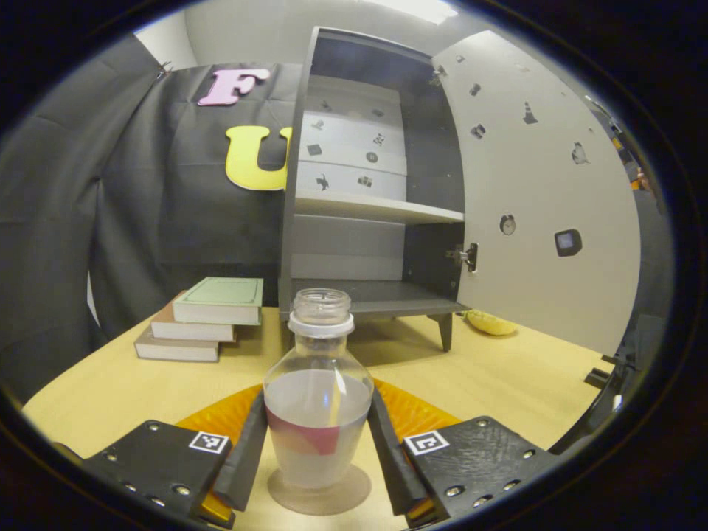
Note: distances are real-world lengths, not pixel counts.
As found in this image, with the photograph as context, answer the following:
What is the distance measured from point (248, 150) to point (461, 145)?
0.710m

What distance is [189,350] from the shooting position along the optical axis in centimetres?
32.9

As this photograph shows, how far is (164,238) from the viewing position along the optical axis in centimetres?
61.9

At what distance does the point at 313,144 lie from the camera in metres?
0.620

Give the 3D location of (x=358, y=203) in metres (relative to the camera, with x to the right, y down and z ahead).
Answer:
(0.011, -0.122, 0.395)

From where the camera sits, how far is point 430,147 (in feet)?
1.891

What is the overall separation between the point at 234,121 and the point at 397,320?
105.5 centimetres

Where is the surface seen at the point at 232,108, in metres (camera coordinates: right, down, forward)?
(-0.467, -0.761, 0.674)

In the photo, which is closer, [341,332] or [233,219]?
[341,332]

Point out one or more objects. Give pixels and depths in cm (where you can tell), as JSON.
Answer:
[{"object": "round coaster", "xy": [319, 494]}, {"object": "grey cabinet", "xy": [363, 192]}, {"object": "pale wooden table", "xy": [511, 383]}, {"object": "bottle", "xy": [318, 398], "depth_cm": 9.4}]

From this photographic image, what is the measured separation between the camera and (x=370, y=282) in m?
0.660

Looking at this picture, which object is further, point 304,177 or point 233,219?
point 233,219

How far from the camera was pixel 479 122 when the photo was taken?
37.0 cm

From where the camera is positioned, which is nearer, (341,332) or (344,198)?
(341,332)

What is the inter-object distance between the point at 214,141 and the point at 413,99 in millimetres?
748

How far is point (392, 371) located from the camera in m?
0.430

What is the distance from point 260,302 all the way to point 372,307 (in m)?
0.215

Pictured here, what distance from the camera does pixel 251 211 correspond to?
2.390ft
